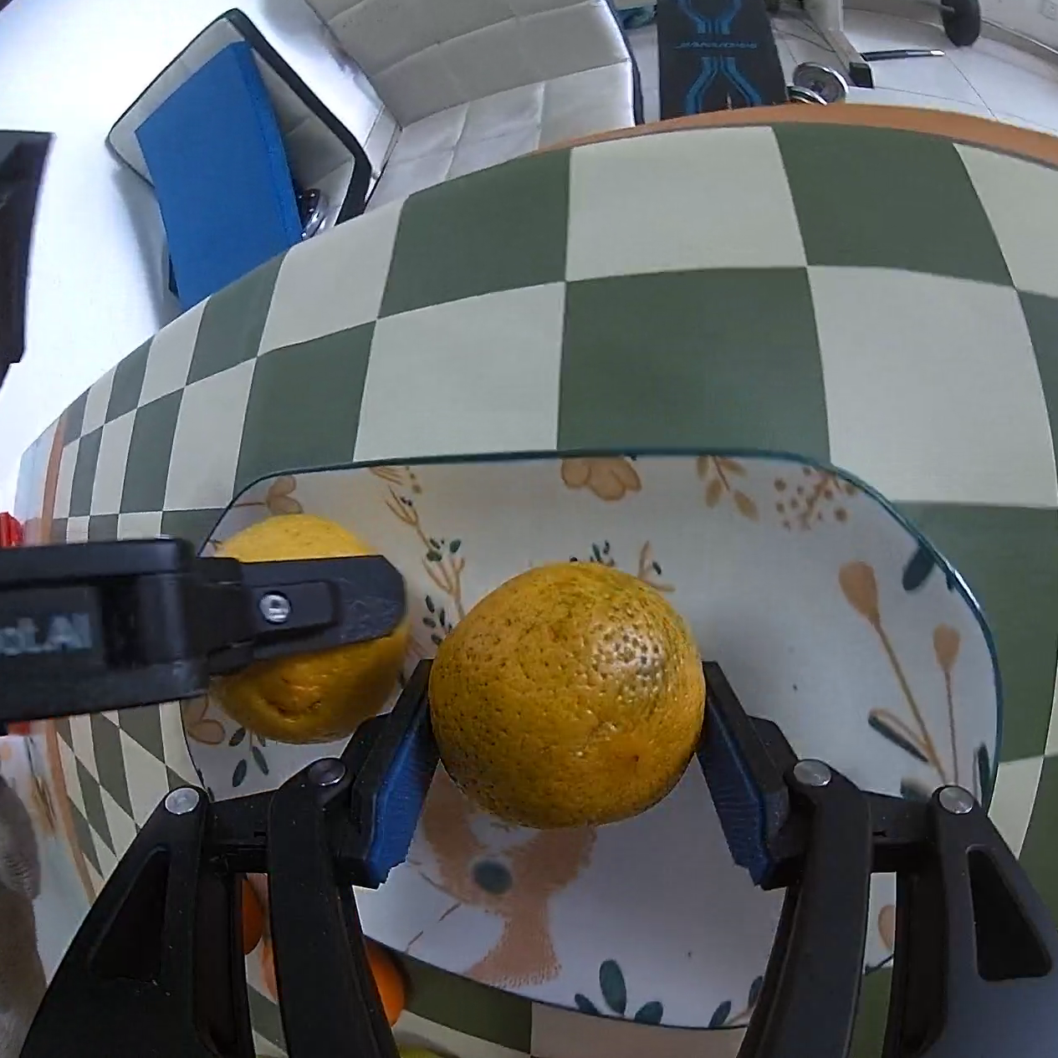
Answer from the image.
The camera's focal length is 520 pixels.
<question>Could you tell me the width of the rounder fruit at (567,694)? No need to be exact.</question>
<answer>~5 centimeters.</answer>
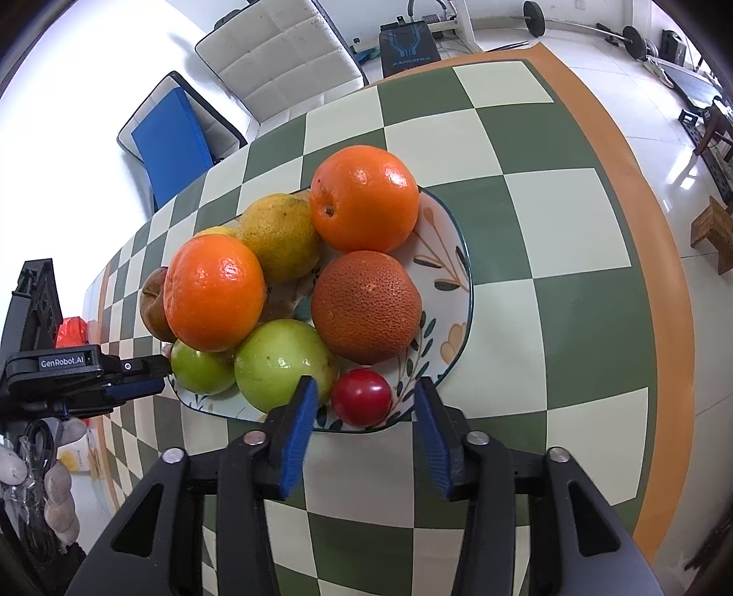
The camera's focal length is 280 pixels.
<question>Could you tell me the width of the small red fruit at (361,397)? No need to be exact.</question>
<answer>~3 centimeters.</answer>
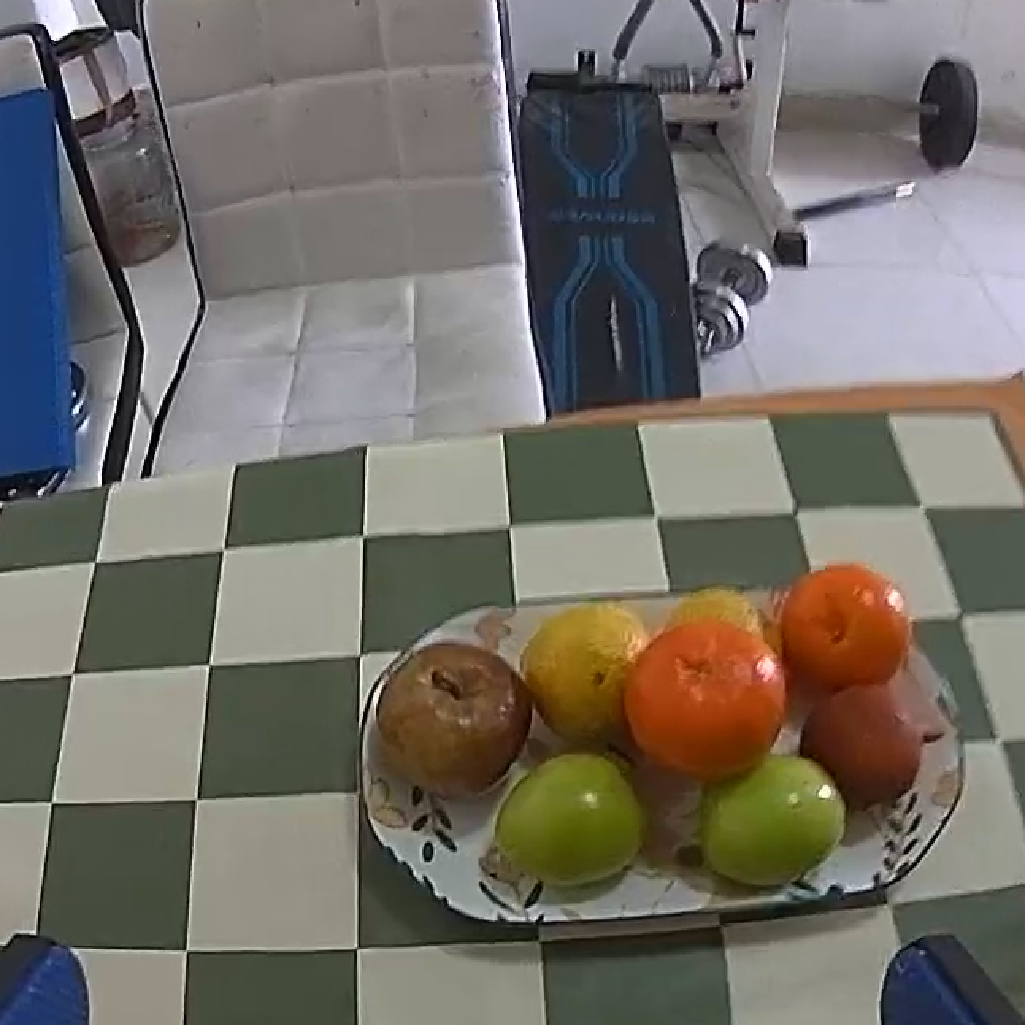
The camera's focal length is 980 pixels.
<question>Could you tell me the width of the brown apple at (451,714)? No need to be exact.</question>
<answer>~6 centimeters.</answer>
